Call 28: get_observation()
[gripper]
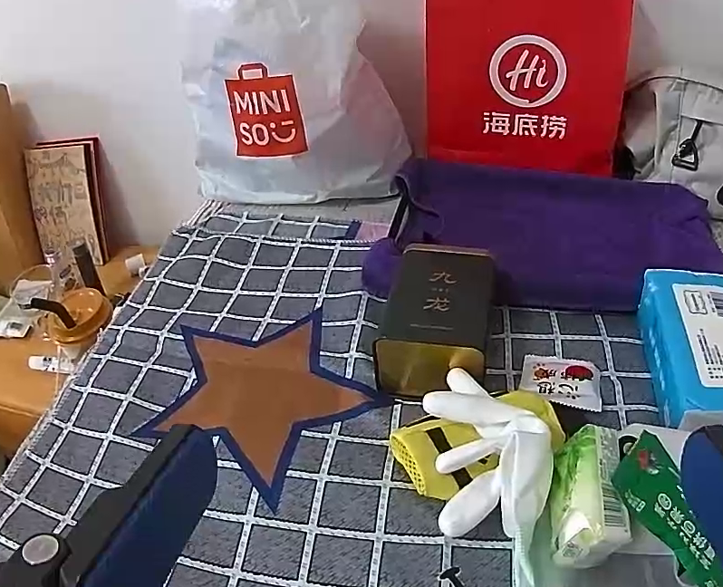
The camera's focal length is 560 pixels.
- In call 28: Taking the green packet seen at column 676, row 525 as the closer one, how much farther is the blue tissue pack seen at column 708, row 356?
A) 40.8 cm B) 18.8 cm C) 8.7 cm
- C)
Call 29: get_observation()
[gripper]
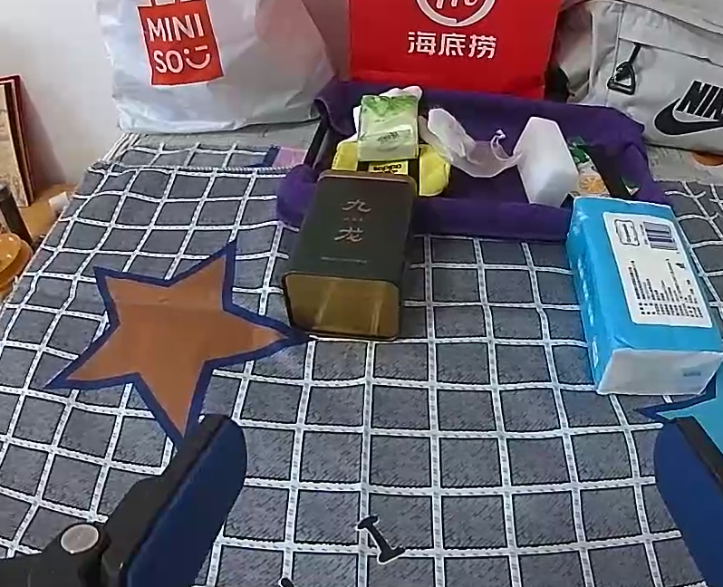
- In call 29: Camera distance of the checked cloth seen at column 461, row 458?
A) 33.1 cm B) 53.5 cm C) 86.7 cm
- A)
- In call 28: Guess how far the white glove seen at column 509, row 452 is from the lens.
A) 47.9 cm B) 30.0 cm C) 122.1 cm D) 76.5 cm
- B)
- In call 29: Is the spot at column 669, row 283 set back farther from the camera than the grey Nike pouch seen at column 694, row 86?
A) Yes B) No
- B)
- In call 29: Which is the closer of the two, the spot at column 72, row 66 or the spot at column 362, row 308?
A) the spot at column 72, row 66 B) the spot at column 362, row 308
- B)
